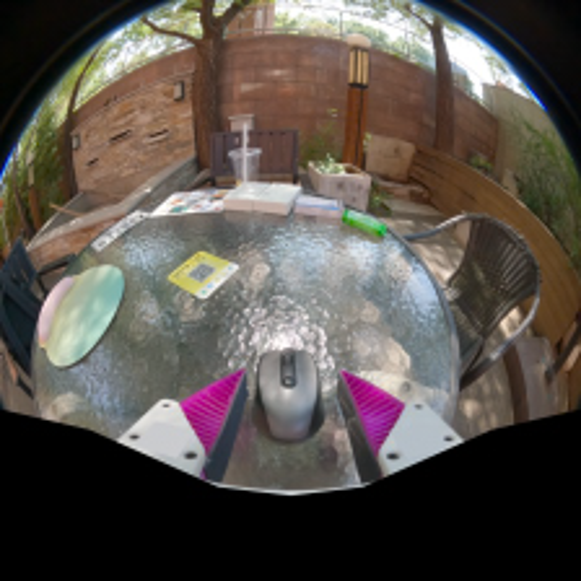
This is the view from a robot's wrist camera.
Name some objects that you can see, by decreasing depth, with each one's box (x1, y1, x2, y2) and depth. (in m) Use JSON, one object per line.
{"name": "white planter box", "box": [309, 163, 371, 213], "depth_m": 1.592}
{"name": "brown wooden bench", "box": [210, 130, 298, 187], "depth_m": 1.035}
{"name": "clear plastic cup", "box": [228, 148, 262, 184], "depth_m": 0.502}
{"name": "white box", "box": [223, 182, 301, 215], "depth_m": 0.476}
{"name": "green plastic bottle", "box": [342, 210, 386, 236], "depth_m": 0.425}
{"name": "yellow card", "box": [169, 252, 239, 298], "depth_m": 0.325}
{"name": "gray computer mouse", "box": [257, 350, 319, 441], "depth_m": 0.177}

